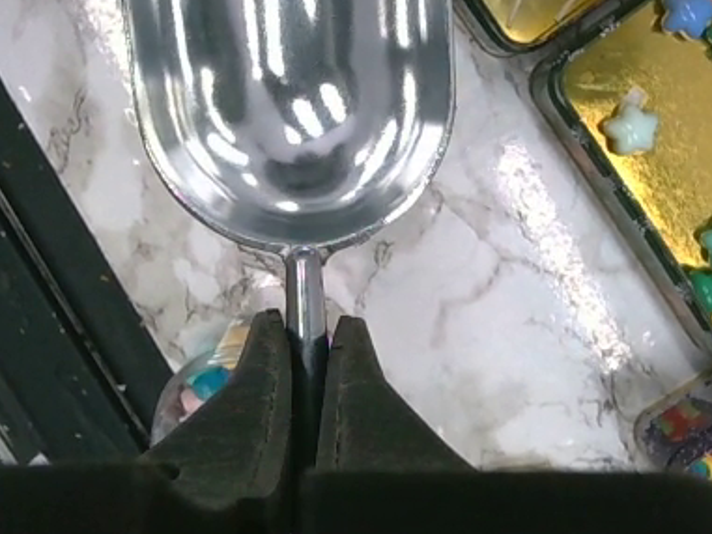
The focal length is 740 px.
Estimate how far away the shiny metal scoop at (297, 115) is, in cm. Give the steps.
Actual size ≈ 5.4 cm
Edge pixels: (140, 126), (453, 106)
Apparent size = √((453 − 140)² + (126 − 106)²) = 314 px
Distance = focal length × actual size / apparent size = 740 × 5.4 / 314 = 12.7 cm
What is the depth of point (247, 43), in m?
0.125
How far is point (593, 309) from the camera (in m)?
0.358
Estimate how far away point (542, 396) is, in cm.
36.8
